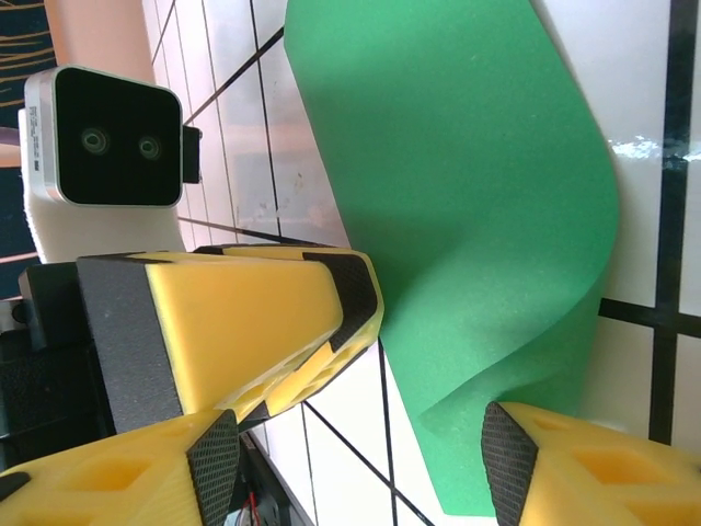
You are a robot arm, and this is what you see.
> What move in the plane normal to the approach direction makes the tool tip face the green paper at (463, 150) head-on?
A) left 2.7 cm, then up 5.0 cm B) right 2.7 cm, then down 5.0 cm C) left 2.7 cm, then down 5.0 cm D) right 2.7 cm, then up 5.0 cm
D
